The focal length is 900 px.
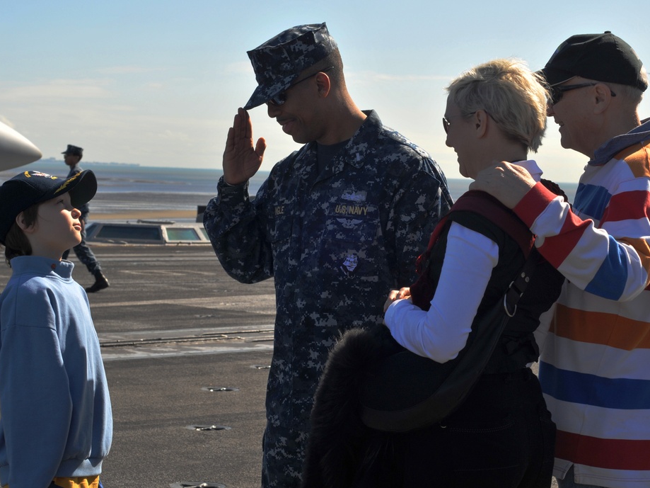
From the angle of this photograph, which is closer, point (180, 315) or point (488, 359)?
point (488, 359)

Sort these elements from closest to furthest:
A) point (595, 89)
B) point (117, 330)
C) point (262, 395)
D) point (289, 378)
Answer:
1. point (595, 89)
2. point (289, 378)
3. point (262, 395)
4. point (117, 330)

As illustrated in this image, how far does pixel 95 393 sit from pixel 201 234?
77.0 ft

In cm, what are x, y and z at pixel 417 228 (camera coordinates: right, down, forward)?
(32, -5, 309)

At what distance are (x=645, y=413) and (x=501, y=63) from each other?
1.01 metres

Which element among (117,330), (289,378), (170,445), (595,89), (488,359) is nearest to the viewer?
(488,359)

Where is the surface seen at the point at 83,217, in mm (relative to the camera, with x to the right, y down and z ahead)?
(-3489, -388, 13006)

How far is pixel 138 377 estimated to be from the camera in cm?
804

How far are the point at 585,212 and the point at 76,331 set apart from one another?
5.19ft

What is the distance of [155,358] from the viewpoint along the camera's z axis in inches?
356

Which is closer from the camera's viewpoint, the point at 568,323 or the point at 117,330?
the point at 568,323

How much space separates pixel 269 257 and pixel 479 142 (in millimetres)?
1375

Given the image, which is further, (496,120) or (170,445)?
(170,445)

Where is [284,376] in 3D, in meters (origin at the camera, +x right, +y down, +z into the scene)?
(-0.14, 0.47, 3.21)

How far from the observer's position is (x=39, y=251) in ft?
9.77

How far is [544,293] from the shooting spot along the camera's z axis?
2.28 meters

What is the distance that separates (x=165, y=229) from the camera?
2599 centimetres

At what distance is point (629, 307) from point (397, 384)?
26.9 inches

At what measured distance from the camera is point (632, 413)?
7.91ft

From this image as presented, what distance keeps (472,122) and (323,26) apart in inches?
45.1

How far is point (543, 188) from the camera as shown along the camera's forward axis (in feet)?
7.38

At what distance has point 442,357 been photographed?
7.08ft

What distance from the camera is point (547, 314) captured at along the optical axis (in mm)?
2521
